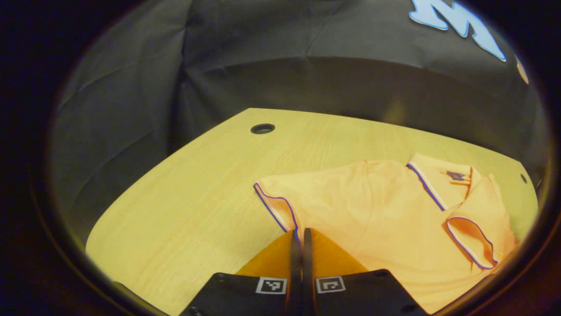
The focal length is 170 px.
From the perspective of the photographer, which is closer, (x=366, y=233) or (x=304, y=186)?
(x=366, y=233)

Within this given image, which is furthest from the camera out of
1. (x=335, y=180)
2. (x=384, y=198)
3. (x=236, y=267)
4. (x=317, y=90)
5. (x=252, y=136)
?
(x=317, y=90)

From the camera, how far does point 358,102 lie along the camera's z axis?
0.395 metres

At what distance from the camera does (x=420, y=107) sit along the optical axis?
12.17 inches

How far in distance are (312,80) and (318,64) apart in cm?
5.8

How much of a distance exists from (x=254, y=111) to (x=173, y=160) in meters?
0.276

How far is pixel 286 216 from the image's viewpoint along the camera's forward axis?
0.168 metres

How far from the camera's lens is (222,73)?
1.762 ft

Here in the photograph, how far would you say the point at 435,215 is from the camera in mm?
128

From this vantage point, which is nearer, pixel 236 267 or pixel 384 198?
pixel 236 267

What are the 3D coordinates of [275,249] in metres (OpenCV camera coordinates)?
(-0.005, 0.074, 0.104)

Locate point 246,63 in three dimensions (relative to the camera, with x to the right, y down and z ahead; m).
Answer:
(-0.123, -0.353, 0.471)

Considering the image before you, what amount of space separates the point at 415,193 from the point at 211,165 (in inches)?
11.82

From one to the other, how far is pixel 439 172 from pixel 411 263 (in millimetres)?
178

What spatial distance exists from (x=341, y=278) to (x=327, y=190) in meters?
0.138

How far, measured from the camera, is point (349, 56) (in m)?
0.327

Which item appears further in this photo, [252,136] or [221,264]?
[252,136]

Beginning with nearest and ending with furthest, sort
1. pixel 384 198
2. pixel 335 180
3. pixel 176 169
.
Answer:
1. pixel 384 198
2. pixel 335 180
3. pixel 176 169

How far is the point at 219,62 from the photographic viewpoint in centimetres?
51.0

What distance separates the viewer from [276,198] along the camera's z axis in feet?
0.618

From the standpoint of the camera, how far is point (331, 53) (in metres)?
0.342

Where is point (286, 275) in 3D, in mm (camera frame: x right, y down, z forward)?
(1, 73, 71)
